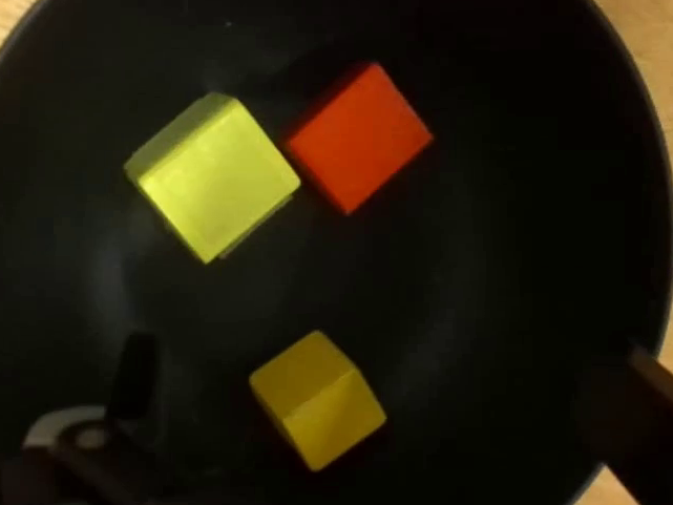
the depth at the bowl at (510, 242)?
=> I'd estimate 235mm.
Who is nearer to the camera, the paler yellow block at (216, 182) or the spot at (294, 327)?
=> the paler yellow block at (216, 182)
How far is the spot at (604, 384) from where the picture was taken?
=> About 157mm.
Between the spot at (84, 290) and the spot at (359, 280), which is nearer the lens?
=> Closer: the spot at (84, 290)
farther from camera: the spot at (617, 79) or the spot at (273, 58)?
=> The spot at (273, 58) is farther.
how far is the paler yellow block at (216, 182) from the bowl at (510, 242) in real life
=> It's about 91mm.
